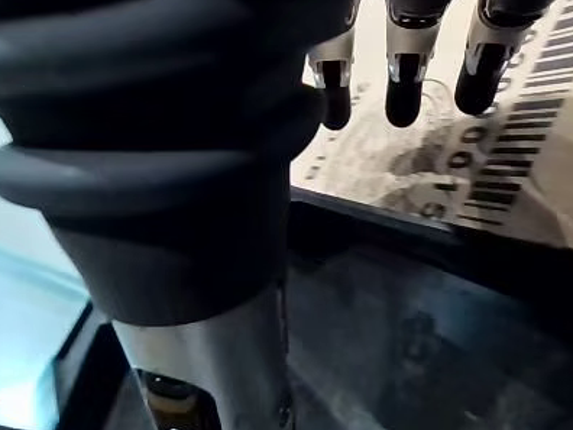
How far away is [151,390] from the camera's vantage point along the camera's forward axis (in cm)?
8.1

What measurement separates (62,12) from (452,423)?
0.131m

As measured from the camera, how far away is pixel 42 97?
0.173 ft

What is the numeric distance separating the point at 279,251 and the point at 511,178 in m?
0.102

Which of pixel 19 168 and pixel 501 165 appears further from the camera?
pixel 501 165

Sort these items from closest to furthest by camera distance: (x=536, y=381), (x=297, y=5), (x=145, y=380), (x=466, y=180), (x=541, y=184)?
(x=297, y=5) → (x=145, y=380) → (x=536, y=381) → (x=541, y=184) → (x=466, y=180)

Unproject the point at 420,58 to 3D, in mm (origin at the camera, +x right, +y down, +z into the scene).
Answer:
(46, -53, 146)

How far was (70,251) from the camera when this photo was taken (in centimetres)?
6.9

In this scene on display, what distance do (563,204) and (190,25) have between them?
4.71 inches

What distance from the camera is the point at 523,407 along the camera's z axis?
0.107 meters

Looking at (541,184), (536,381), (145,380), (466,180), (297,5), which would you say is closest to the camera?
(297,5)

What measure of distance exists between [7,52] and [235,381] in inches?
2.31

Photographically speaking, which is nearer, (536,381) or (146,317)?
(146,317)

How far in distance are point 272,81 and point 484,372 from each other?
10.5 centimetres

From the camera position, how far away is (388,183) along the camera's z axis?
18.7 centimetres

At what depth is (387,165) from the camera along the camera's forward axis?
0.631 feet

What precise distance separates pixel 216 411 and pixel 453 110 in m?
0.146

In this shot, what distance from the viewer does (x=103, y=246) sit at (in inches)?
2.56

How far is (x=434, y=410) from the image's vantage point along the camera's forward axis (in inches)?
5.05

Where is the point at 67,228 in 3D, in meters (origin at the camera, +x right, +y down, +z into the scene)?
(-0.030, 0.002, 0.065)

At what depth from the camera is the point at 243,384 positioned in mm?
80

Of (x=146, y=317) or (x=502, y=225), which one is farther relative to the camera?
(x=502, y=225)

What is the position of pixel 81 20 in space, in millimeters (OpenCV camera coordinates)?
(-20, -19, 46)
